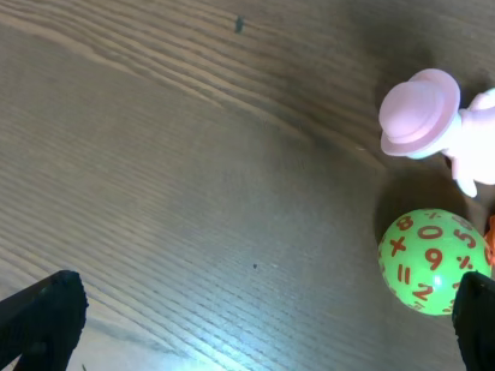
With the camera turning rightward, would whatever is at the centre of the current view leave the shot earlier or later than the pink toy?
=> earlier
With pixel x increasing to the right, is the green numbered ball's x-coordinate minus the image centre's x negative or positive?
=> positive
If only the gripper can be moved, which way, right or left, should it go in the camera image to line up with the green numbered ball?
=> right
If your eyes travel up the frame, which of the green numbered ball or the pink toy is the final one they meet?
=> the pink toy
